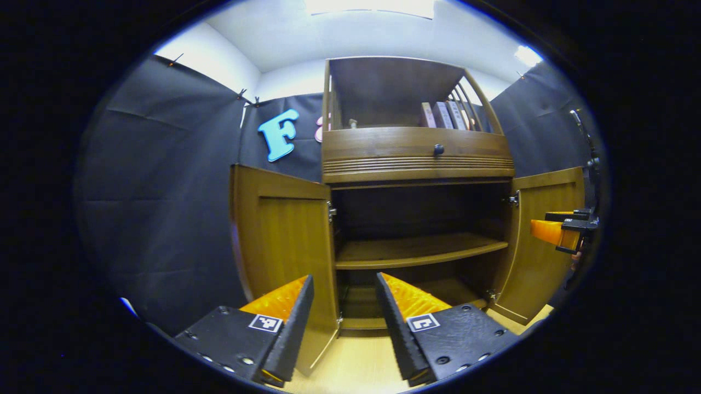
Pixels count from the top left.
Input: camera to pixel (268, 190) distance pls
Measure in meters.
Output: Around 0.178 metres
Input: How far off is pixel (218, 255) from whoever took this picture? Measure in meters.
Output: Around 0.590 metres
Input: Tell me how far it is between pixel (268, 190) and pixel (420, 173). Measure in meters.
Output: Around 0.307 metres
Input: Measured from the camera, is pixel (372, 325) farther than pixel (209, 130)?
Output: No
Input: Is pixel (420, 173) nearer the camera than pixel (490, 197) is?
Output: Yes
